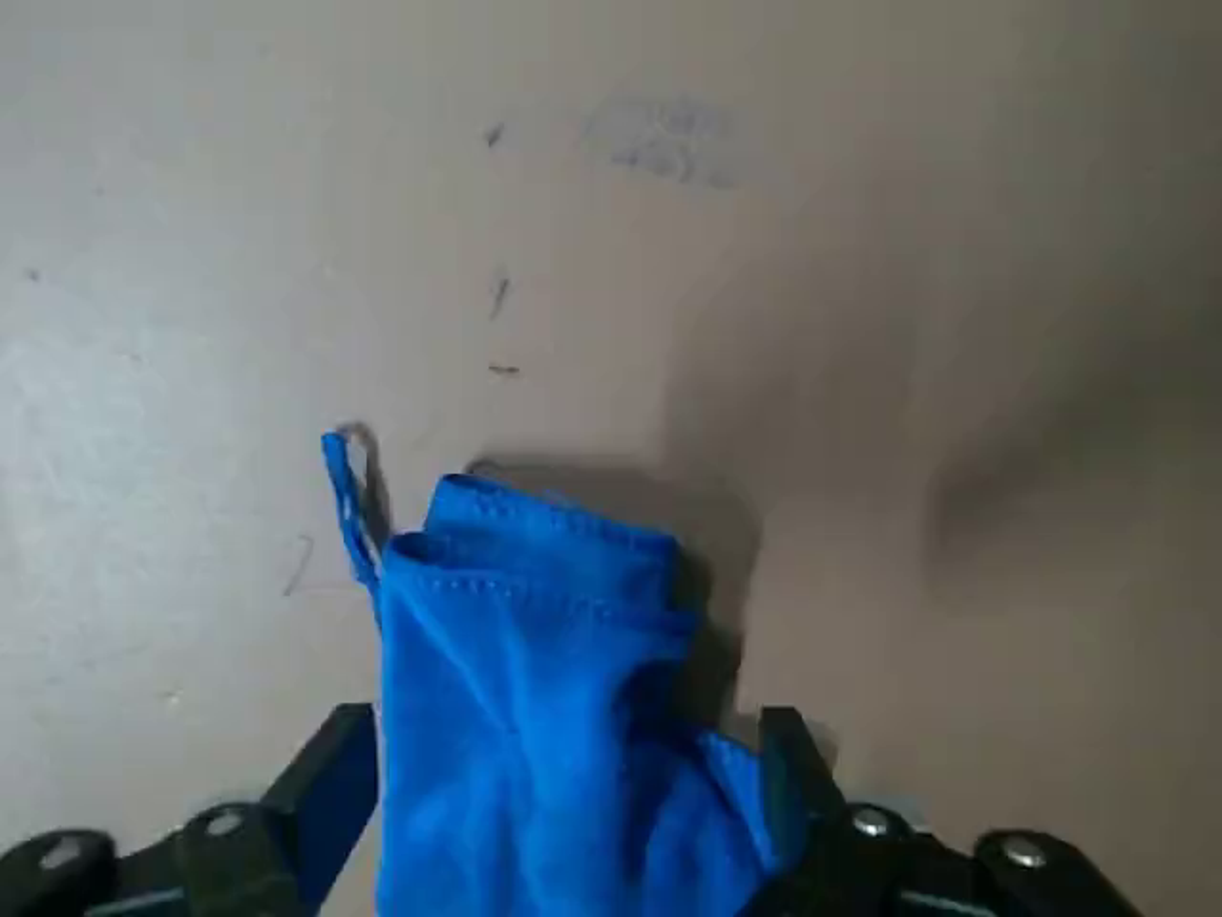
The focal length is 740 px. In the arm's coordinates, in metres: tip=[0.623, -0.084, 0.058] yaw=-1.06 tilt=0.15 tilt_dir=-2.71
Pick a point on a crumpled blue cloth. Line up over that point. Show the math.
Crumpled blue cloth: pixel (554, 686)
Where the gripper would land: (578, 671)
Gap right in the picture ≈ -0.007 m
Gap up in the picture ≈ -0.006 m
Picture right, in the arm's axes = (cos(yaw), sin(yaw)) = (cos(-1.06), sin(-1.06)) = (0.489, -0.872)
Picture up, in the arm's axes = (-sin(yaw), cos(yaw)) = (0.872, 0.489)
Move = gap right × picture right + gap up × picture up = -0.007 × (0.489, -0.872) + (-0.006) × (0.872, 0.489) = (-0.009, 0.003) m
New position = tip + move = (0.623, -0.084) + (-0.009, 0.003) = (0.614, -0.081) m
Length of the move = √((-0.009)² + 0.003²) = 0.009 m
Lined up to begin with (within 0.02 m)? 0.009 < 0.02, so yes
